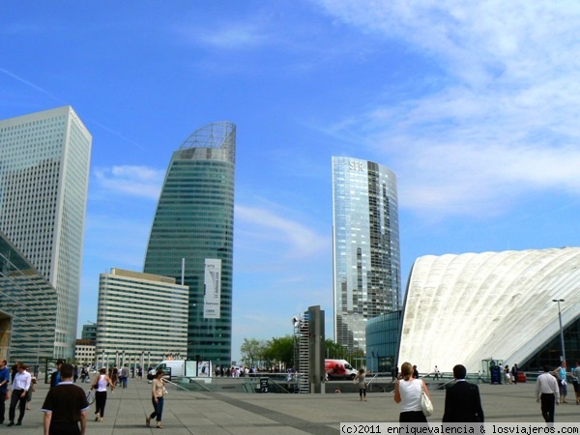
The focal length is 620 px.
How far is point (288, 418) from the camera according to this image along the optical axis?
18.0 meters

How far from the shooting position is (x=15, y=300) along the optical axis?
56469 mm

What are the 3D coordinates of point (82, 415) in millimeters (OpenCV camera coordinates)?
(-2653, 2529, 7996)

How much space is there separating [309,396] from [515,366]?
65.5 ft

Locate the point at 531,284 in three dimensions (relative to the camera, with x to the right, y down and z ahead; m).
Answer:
(23.04, 6.42, 59.69)

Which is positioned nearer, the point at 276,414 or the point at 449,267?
the point at 276,414

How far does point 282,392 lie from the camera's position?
3872 cm

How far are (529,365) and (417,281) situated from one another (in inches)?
718

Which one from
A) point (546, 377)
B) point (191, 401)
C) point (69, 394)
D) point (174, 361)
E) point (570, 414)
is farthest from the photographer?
point (174, 361)

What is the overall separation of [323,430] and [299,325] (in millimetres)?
28500

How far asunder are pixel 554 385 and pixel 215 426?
806 cm

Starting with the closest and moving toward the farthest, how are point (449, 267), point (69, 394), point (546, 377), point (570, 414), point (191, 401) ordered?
point (69, 394), point (546, 377), point (570, 414), point (191, 401), point (449, 267)

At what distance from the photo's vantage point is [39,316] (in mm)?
77438

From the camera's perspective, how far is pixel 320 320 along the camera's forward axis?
36031 mm

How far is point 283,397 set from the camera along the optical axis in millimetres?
30344

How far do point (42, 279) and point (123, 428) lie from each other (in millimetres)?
63918

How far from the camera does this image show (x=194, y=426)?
15.8 metres

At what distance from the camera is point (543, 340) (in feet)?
167

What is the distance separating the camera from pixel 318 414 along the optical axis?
19.3 metres

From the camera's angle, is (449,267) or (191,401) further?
(449,267)

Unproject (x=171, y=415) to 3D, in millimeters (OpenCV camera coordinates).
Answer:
(-3766, 6287, 19875)

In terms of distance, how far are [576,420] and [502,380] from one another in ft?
100

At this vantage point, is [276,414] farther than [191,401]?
No
